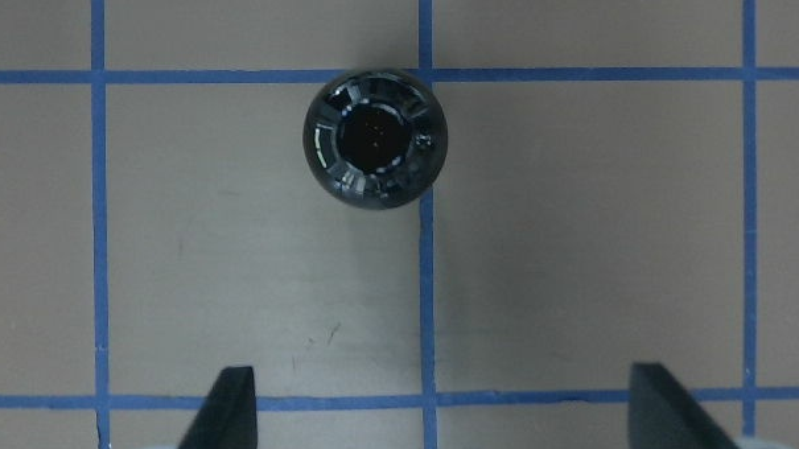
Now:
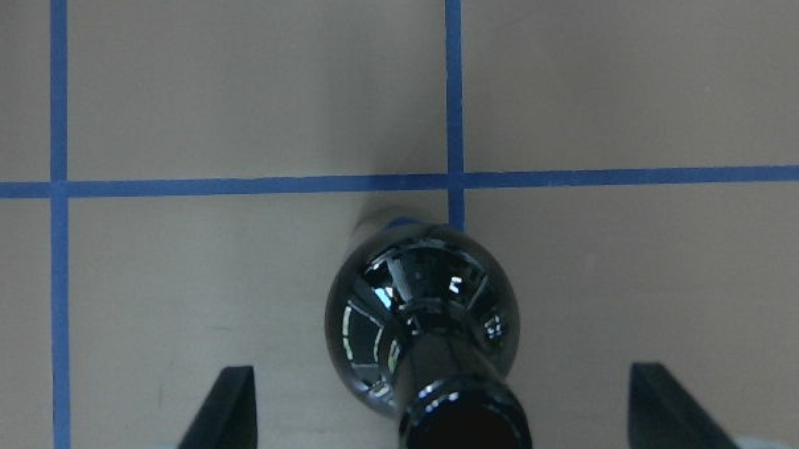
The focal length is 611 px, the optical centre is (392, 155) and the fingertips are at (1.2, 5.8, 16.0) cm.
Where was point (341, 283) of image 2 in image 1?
[311, 113]
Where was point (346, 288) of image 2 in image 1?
[315, 115]
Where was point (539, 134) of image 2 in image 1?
[497, 37]
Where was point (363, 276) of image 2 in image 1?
[328, 102]
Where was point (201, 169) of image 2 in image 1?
[214, 62]
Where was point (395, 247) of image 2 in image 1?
[355, 78]
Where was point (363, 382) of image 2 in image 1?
[336, 180]
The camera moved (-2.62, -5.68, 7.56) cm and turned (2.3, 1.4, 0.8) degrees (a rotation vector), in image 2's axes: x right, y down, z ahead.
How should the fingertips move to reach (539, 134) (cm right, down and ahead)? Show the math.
In image 1: (497, 37)
Lens distortion: small
Without the rotation = (497, 37) rotated by (-2.3, -1.4, -0.8) degrees = (480, 61)
Disparity in y = 61 − 134 = -73 px
Pixels from centre = 61 − 155 = -94 px
Depth = (focal length × move down − pixels from centre × move ahead) / disparity = (611 × (-5.68) − (-94) × 7.56) / (-73) = (-3470.48 − (-710.64)) / (-73) = -2759.84 / (-73) = 37.8 cm
Right of the camera = (x − centre x) × depth / focal length = (539 − 392) × 37.8 / 611 = 9.1 cm
Down from the camera = (y − centre y) × depth / focal length = (134 − 155) × 37.8 / 611 = -1.3 cm
From the fingertips = (right, down, depth) − fingertips = (9.1, -1.3, 37.8) − (1.2, 5.8, 16.0) = (7.9, -7.1, 21.8) cm
Would closing now pinch that exact spot? no
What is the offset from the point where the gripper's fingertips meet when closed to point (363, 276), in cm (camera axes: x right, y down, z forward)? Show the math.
In image 1: (328, 102)
Lens distortion: small
Without the rotation = (328, 102) rotated by (-2.3, -1.4, -0.8) degrees = (312, 128)
Disparity in y = 128 − 276 = -148 px
Pixels from centre = 128 − 155 = -27 px
Depth = (focal length × move down − pixels from centre × move ahead) / disparity = (611 × (-5.68) − (-27) × 7.56) / (-148) = (-3470.48 − (-204.12)) / (-148) = -3266.36 / (-148) = 22.1 cm
Right of the camera = (x − centre x) × depth / focal length = (363 − 392) × 22.1 / 611 = -1.0 cm
Down from the camera = (y − centre y) × depth / focal length = (276 − 155) × 22.1 / 611 = 4.4 cm
From the fingertips = (right, down, depth) − fingertips = (-1.0, 4.4, 22.1) − (1.2, 5.8, 16.0) = (-2.2, -1.4, 6.1) cm
Would closing now pinch that exact spot? no
